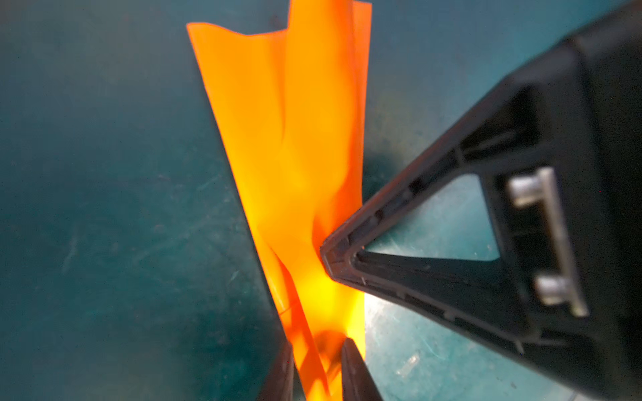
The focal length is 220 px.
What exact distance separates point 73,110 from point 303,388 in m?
0.13

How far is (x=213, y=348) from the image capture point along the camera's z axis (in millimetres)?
89

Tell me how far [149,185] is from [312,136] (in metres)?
0.07

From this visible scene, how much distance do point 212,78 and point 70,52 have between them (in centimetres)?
4.5

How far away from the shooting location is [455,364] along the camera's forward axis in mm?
125

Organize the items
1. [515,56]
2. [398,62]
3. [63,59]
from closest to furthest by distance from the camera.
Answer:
[63,59] < [398,62] < [515,56]

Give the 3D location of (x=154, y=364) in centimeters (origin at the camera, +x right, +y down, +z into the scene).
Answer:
(-6.0, 5.2, 8.3)

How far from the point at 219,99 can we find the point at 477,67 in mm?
142

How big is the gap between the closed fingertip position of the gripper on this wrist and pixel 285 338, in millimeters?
13

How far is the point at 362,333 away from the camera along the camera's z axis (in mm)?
104

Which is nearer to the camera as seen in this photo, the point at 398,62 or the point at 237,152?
the point at 237,152

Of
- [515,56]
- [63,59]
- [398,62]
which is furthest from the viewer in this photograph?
[515,56]

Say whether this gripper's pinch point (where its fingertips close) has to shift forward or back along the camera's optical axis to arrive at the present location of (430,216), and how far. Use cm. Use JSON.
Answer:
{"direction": "forward", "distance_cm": 2.6}

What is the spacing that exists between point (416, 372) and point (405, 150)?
0.11 meters

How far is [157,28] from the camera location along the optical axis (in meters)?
0.08

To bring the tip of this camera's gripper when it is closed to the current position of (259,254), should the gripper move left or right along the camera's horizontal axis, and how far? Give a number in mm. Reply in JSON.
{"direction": "left", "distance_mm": 23}

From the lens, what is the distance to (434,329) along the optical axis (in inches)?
4.73

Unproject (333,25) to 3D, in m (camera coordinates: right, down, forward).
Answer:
(0.007, -0.076, 0.097)

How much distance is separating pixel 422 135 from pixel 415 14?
5.8 centimetres

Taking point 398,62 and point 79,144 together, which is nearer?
point 79,144

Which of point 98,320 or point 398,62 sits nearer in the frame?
point 98,320

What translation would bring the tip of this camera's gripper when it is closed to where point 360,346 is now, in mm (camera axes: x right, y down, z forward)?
(21, 6, 10)

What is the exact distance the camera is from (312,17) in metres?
0.10

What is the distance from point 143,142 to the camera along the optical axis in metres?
0.08

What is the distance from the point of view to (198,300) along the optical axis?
8.7 cm

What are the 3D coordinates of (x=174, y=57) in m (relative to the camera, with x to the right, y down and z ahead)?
(-0.054, -0.055, 0.085)

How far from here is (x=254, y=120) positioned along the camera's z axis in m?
0.09
